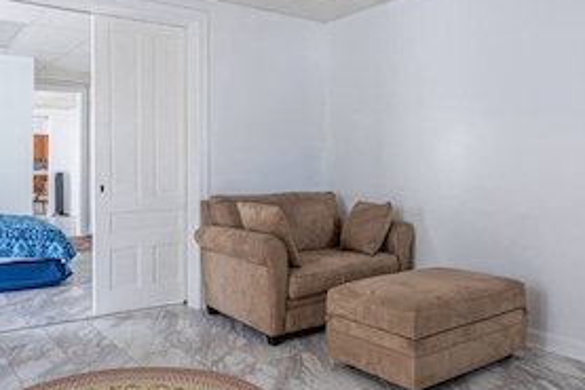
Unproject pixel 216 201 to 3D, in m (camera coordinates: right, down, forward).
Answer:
(-0.60, 0.04, 3.97)

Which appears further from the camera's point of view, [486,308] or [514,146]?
[514,146]

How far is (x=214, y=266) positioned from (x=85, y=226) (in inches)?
211

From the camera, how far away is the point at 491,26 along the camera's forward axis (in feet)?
11.7

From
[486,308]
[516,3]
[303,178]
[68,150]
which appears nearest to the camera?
[486,308]

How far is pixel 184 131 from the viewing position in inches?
167

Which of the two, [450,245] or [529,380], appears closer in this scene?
[529,380]

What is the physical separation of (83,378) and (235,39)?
9.37ft

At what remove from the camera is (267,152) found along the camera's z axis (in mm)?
4585

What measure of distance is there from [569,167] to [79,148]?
6953mm

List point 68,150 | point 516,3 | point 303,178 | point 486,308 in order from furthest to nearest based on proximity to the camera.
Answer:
1. point 68,150
2. point 303,178
3. point 516,3
4. point 486,308

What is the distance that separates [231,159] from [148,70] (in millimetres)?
989

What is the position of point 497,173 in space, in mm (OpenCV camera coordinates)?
(1379, -158, 3593)

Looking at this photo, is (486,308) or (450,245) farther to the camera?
(450,245)

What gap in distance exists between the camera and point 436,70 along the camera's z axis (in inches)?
156

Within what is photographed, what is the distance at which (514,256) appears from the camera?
353cm

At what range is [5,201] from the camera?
6.92 metres

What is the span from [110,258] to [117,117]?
3.62 ft

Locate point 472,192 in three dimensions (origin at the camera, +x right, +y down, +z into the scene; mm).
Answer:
(1260, -30, 3751)

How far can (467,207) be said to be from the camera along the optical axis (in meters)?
3.78

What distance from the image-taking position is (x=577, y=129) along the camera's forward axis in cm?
318

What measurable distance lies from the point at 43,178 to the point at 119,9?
932cm

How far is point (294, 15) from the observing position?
466 cm
